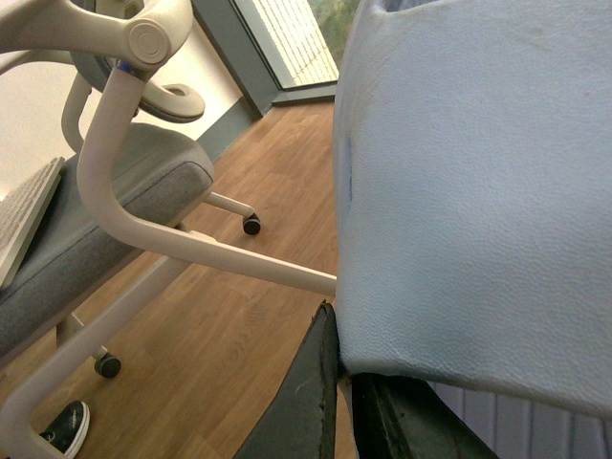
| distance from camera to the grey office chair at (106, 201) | 0.40 metres |
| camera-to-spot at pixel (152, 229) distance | 0.44 metres |
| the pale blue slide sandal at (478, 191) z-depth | 0.06 metres |
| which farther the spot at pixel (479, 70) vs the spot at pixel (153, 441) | the spot at pixel (153, 441) |
